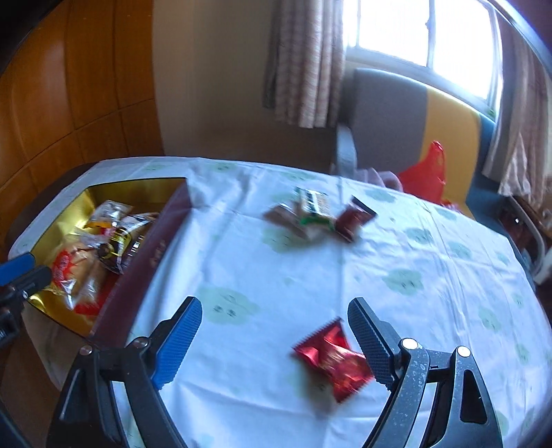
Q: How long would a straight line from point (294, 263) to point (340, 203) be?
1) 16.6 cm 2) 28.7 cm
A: 1) 16.6 cm
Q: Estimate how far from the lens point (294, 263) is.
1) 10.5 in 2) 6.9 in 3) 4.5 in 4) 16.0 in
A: 1) 10.5 in
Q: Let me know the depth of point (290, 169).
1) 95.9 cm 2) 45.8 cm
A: 2) 45.8 cm
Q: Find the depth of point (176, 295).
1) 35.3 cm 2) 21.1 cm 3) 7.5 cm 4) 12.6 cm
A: 2) 21.1 cm
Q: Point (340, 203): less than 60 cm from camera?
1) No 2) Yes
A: 2) Yes
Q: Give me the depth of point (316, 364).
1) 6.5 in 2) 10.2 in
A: 1) 6.5 in
